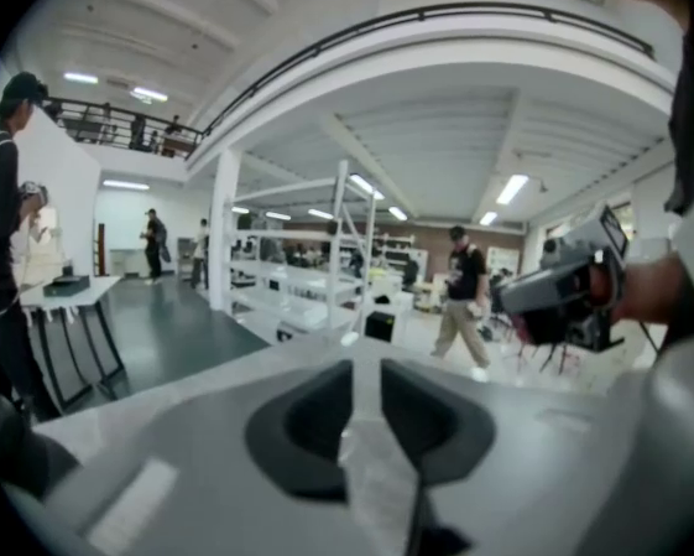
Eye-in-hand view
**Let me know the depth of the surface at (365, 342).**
About 0.64 meters

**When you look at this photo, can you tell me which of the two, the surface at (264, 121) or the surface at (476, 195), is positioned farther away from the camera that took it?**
The surface at (476, 195)

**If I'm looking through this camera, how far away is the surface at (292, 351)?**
About 0.55 meters

